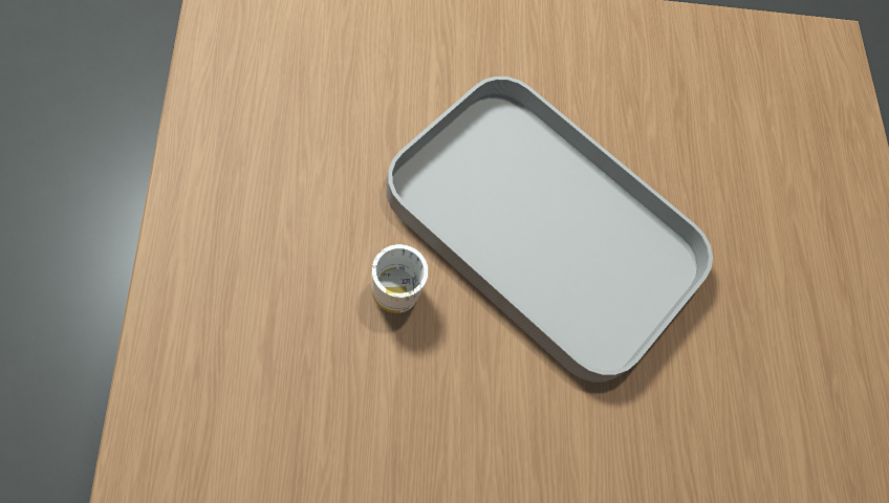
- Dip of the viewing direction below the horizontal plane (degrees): 66
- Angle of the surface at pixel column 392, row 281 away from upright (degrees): 90
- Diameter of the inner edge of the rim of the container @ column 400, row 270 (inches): 1.7
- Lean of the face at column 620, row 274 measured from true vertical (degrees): 90
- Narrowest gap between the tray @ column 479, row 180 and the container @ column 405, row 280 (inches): 1.3
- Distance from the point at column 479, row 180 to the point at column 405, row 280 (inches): 5.2
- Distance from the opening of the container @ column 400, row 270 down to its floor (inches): 1.9
